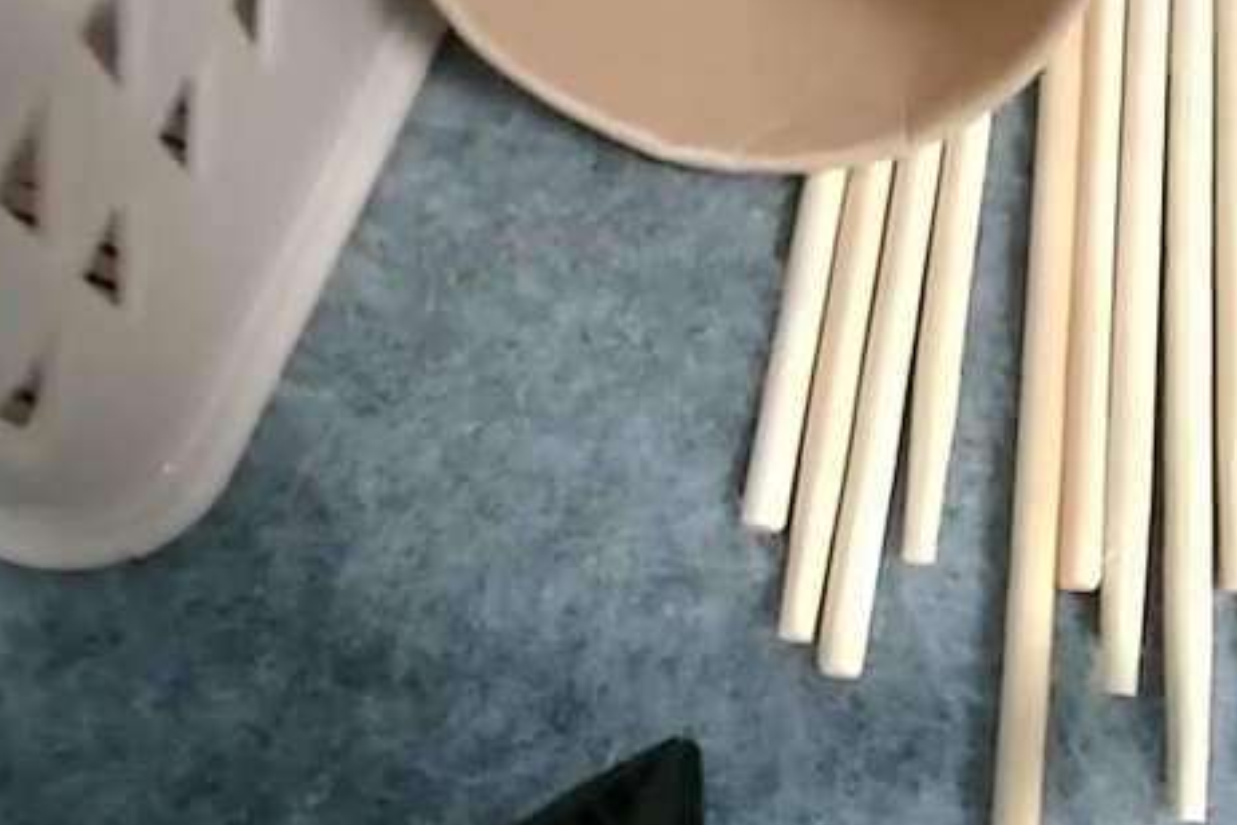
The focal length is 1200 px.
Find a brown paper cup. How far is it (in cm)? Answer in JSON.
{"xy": [721, 36], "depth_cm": 15.8}
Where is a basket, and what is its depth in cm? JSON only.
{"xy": [202, 143], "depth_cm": 12.2}
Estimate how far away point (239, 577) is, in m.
0.143
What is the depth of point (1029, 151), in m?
0.164
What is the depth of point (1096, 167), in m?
0.159
